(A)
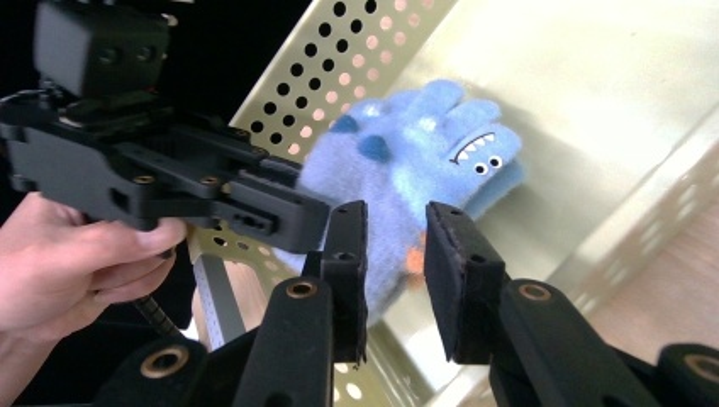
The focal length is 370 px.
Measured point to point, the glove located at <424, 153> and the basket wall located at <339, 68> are twelve centimetres apart.
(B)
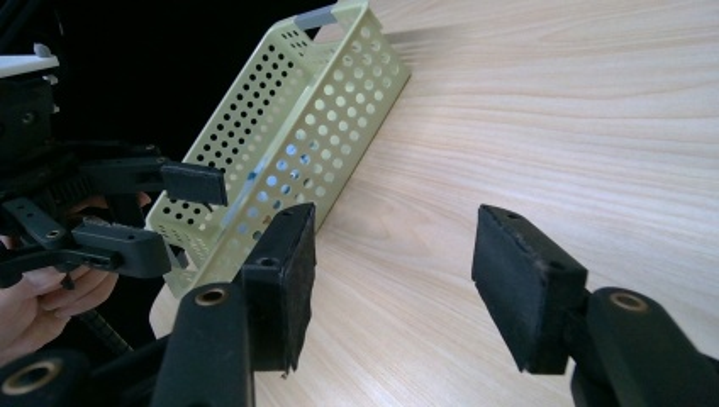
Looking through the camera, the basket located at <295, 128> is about thirty centimetres away.
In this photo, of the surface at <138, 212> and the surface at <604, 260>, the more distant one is the surface at <138, 212>.
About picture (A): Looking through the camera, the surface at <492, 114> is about seventeen centimetres away.
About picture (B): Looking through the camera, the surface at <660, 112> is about nineteen centimetres away.
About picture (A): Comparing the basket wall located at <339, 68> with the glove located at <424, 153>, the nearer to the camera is the glove.
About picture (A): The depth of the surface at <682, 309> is thirteen centimetres.
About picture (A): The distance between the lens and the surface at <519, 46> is twenty-one centimetres.
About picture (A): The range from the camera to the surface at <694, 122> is fifteen centimetres.
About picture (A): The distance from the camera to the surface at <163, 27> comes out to seventeen centimetres.
